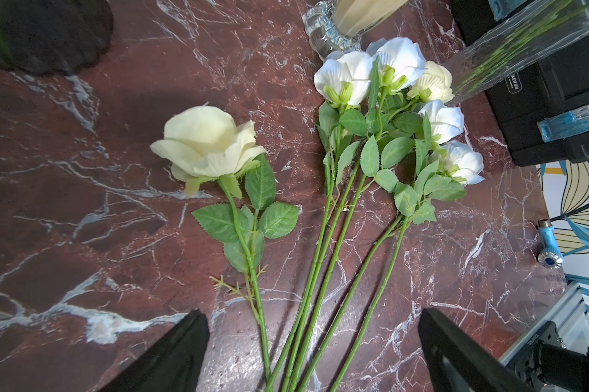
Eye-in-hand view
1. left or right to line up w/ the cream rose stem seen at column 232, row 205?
left
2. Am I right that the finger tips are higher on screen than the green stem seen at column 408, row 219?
no
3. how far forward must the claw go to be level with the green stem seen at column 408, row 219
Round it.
22 centimetres
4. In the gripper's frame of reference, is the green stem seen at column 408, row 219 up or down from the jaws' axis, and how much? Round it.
down 10 centimetres
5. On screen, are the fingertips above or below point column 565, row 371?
above
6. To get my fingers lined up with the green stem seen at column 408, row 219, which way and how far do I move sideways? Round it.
right 14 centimetres
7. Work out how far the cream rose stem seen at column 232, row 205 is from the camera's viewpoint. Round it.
22 centimetres
